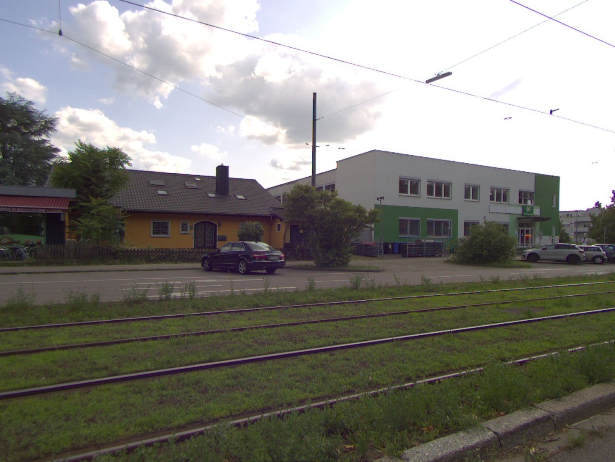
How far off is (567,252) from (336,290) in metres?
28.2

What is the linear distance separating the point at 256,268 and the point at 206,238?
13.5m

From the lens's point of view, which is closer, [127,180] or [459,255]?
[459,255]

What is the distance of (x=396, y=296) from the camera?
9.62m

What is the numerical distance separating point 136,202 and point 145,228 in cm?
201

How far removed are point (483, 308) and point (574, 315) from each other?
5.31ft

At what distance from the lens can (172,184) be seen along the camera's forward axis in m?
33.3

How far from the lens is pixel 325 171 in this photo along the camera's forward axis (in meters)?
42.2

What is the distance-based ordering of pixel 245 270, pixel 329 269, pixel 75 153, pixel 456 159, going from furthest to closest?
1. pixel 456 159
2. pixel 75 153
3. pixel 329 269
4. pixel 245 270

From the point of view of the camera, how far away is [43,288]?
10.1 metres

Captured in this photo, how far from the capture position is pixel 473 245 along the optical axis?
26000 millimetres

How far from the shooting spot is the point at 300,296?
353 inches

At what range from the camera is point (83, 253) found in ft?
64.7

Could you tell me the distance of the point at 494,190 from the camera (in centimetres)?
4745

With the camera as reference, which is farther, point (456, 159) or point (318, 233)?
point (456, 159)

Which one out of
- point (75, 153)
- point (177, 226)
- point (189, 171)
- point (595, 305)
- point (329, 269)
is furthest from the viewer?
point (189, 171)

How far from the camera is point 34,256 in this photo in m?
18.6

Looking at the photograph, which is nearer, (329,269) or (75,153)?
(329,269)

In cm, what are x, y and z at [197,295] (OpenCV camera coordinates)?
(-254, 144, 862)

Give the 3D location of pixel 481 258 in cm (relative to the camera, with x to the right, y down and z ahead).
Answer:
(1162, 174, 2577)

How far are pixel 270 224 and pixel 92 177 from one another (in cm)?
1473

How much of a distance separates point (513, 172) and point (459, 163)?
356 inches

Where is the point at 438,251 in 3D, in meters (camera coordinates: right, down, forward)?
(11.51, 1.75, 33.69)
